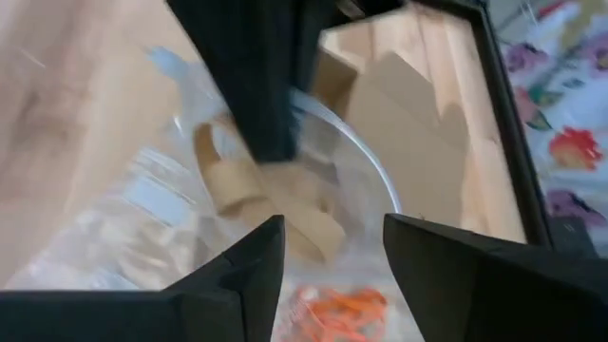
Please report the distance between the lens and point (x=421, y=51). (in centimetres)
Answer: It's 40.5cm away.
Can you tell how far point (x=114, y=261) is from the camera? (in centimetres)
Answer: Approximately 21.3cm.
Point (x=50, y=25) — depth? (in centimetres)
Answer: Its depth is about 25.4cm.
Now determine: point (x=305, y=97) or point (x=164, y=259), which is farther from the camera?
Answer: Point (x=164, y=259), it's more distant.
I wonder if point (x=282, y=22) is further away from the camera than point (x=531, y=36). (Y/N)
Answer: N
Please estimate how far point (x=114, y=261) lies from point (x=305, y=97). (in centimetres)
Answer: Around 19.0cm, point to point.
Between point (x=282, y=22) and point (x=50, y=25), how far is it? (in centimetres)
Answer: Estimated: 27.0cm.
